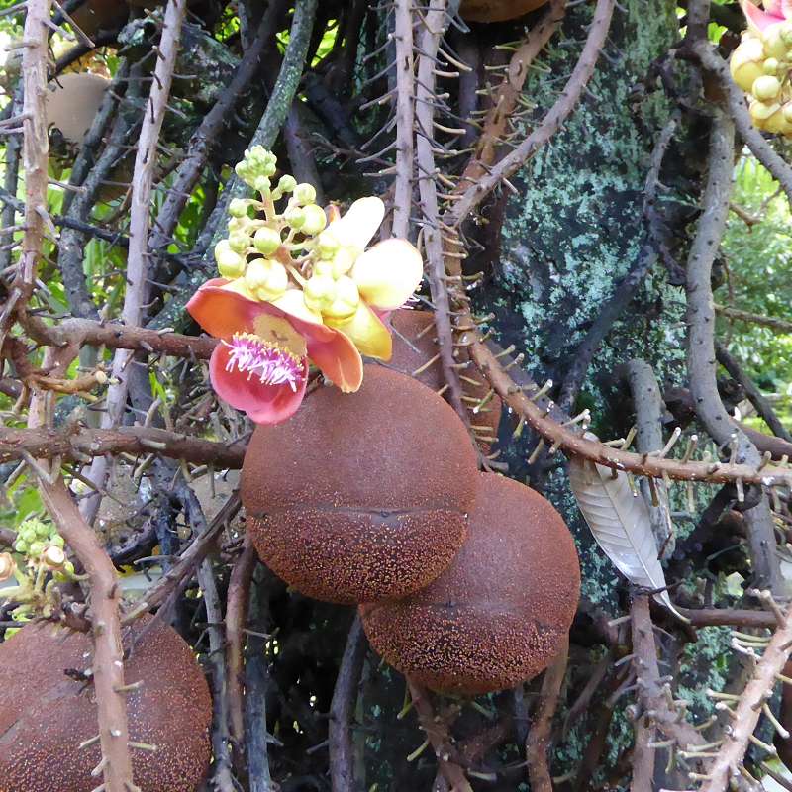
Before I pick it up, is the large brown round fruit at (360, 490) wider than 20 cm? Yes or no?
No
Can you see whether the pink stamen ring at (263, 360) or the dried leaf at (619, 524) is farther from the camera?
dried leaf
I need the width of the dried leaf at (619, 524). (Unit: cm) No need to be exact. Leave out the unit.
5
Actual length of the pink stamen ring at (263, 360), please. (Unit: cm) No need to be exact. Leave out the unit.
6
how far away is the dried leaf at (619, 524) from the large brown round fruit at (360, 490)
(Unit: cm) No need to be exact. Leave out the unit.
27
